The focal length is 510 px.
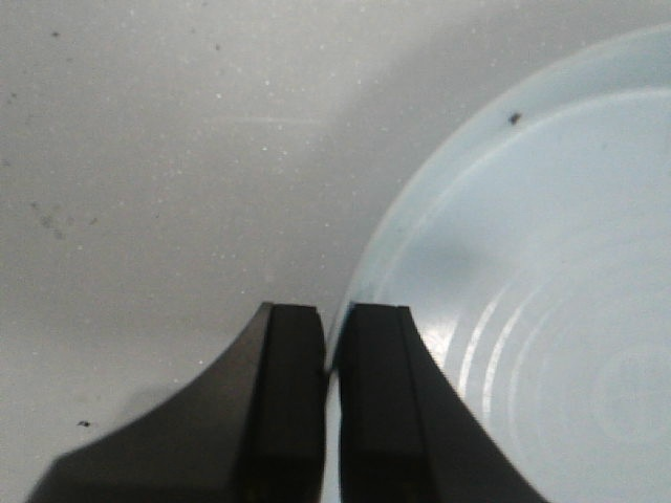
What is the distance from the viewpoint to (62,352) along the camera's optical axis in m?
0.128

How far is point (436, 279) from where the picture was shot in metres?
0.134

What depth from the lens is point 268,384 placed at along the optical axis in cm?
8.6

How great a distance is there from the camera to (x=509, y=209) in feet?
0.435

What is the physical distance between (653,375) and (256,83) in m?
0.130

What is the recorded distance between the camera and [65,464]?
63 mm

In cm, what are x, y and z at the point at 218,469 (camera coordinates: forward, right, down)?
(6.2, -1.4, 2.9)

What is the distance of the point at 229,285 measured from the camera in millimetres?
129

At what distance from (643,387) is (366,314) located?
0.086 m

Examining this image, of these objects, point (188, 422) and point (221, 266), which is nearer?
point (188, 422)

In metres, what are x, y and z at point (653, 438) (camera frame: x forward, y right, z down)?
(0.143, 0.088, 0.058)

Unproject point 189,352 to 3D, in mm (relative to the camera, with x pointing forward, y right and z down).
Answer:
(131, -37, 32)

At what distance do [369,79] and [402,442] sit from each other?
0.085m

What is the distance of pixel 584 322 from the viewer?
0.137 metres

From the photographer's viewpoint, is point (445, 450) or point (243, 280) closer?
point (445, 450)

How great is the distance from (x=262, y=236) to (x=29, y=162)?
2.21 inches

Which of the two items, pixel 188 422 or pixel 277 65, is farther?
pixel 277 65

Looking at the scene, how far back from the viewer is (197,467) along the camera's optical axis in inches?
2.46

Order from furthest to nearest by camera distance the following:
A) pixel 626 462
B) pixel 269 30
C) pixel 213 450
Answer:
pixel 626 462 > pixel 269 30 > pixel 213 450

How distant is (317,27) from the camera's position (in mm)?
122

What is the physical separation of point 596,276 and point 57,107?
139 millimetres

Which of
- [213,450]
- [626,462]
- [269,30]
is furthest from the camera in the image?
[626,462]

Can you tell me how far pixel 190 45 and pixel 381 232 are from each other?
6.4cm
